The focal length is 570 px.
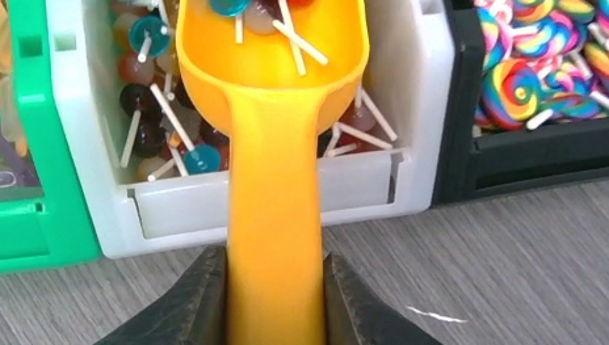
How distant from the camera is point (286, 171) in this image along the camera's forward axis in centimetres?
13.8

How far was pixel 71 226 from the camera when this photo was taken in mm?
184

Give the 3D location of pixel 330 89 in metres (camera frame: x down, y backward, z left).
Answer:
(-0.022, -0.156, -0.007)

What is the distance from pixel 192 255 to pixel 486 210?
0.127 meters

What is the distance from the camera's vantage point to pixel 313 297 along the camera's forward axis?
12.1 centimetres

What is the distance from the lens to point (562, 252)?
0.247m

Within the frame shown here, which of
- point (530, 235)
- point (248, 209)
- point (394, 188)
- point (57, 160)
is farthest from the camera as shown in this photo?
point (530, 235)

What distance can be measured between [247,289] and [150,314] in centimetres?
2.6

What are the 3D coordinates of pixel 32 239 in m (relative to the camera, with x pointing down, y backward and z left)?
(0.022, -0.185, 0.091)

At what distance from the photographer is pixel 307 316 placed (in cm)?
11.7

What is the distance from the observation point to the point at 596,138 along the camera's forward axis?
0.711 ft

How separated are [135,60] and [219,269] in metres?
0.120

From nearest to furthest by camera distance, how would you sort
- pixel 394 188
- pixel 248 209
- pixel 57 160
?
pixel 248 209
pixel 57 160
pixel 394 188

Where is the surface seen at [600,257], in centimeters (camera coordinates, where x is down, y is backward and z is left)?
(3.7, -24.8, -12.9)

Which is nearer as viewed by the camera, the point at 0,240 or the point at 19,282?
the point at 0,240

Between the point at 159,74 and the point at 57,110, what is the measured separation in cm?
6.4

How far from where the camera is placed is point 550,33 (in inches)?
9.12

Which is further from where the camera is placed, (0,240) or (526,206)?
(526,206)

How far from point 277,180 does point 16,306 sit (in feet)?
0.460

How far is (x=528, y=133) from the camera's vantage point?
21.1 centimetres

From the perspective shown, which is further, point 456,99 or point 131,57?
point 131,57

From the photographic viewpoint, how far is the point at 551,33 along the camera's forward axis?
232 millimetres

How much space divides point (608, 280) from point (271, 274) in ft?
0.616
